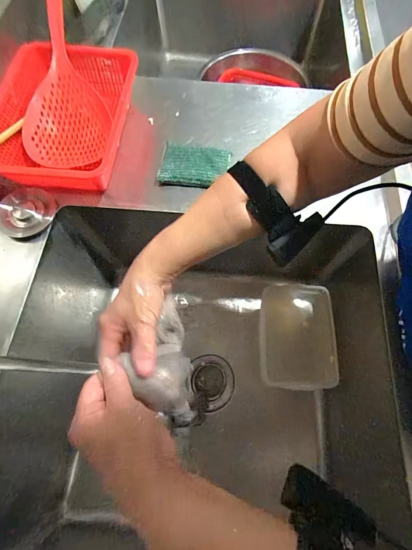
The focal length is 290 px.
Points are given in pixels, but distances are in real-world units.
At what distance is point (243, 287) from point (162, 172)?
1.125 ft

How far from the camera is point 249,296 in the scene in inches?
27.24

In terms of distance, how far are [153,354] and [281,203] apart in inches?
7.93

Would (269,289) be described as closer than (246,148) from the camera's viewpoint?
No

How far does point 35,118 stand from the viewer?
0.483 m

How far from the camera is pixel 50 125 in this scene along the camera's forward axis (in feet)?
1.616

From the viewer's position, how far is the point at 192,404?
625 mm

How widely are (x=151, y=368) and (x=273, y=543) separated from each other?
0.532 feet

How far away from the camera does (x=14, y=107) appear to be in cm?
47.5

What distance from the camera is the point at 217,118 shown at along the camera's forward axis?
0.528m

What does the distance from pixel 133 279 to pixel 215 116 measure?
0.389 metres

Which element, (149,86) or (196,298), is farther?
(196,298)

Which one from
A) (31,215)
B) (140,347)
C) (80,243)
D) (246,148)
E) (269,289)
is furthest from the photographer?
(269,289)

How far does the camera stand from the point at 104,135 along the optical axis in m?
0.499

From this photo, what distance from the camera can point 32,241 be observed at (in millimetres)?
457

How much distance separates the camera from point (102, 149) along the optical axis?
0.493 m

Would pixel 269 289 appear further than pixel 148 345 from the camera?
Yes

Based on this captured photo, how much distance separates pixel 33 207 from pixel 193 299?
14.61 inches

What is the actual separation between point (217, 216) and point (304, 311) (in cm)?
37.7

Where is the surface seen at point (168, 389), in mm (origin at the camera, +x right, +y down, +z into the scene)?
(-36, 116, 301)

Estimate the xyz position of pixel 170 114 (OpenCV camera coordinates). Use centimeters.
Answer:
(-6.8, -31.0, 54.1)

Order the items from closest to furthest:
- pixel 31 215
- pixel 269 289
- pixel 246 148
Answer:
pixel 31 215 < pixel 246 148 < pixel 269 289

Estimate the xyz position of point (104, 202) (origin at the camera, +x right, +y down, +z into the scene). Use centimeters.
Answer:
(-16.2, -11.8, 46.9)
